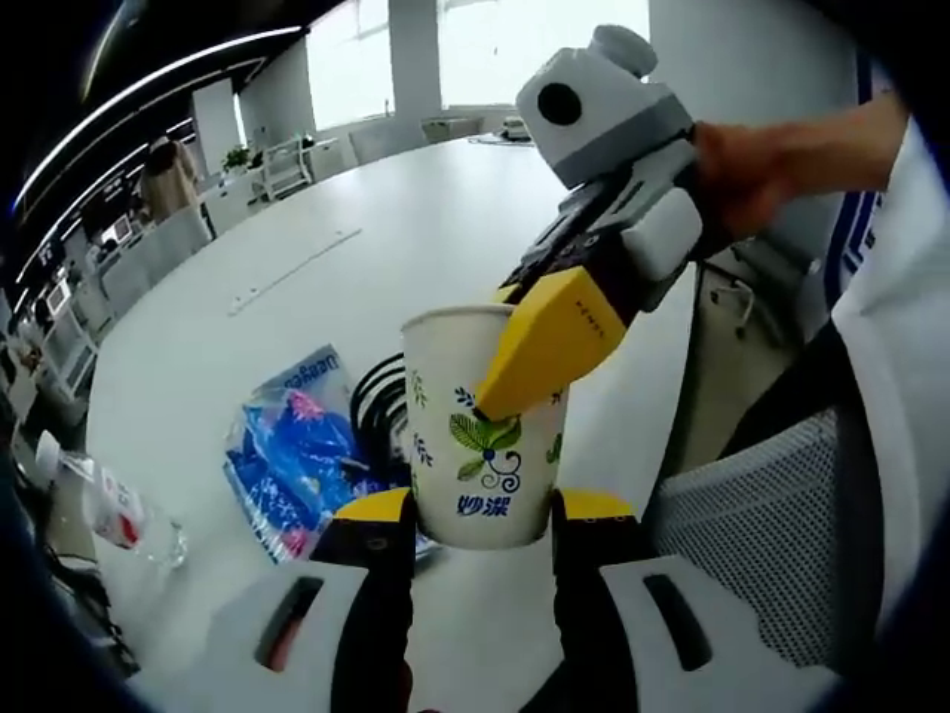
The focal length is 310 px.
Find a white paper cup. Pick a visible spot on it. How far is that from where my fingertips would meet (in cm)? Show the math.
Where the fingertips would meet: at (478, 474), depth ≈ 12.4 cm
White paper cup: at (483, 476), depth ≈ 9.5 cm
Ahead = object depth − fingertip depth = 9.5 − 12.4 = -2.9 cm
Right of the fingertips ≈ 0.2 cm
Down from the fingertips ≈ -1.1 cm
Distance = √(ahead² + right² + down²) = √((-2.9)² + 0.2² + (-1.1)²) = 3.1 cm
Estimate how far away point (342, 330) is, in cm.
33.3
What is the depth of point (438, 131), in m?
1.952
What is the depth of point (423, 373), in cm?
9.9
